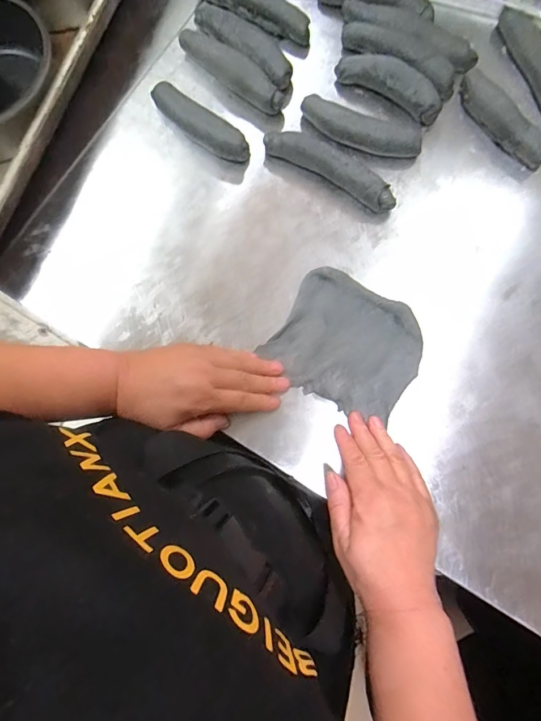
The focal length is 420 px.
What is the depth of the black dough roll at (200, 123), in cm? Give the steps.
Opposite edges: (151, 90), (249, 159)
Actual size ≈ 12.6 cm
Size in the image = √((249 − 151)² + (159 − 90)²) = 120 px
Depth = focal length × actual size / size in the image = 420 × 12.6 / 120 = 44.1 cm
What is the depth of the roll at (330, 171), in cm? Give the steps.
Opposite edges: (266, 133), (396, 204)
Actual size ≈ 15.1 cm
Size in the image = √((396 − 266)² + (204 − 133)²) = 148 px
Depth = focal length × actual size / size in the image = 420 × 15.1 / 148 = 42.9 cm
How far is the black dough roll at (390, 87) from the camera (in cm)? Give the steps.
Opposite edges: (341, 57), (442, 108)
Actual size ≈ 12.0 cm
Size in the image = √((442 − 341)² + (108 − 57)²) = 113 px
Depth = focal length × actual size / size in the image = 420 × 12.0 / 113 = 44.6 cm
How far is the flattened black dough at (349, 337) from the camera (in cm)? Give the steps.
Opposite edges: (293, 304), (417, 376)
Actual size ≈ 13.6 cm
Size in the image = √((417 − 293)² + (376 − 304)²) = 143 px
Depth = focal length × actual size / size in the image = 420 × 13.6 / 143 = 39.9 cm
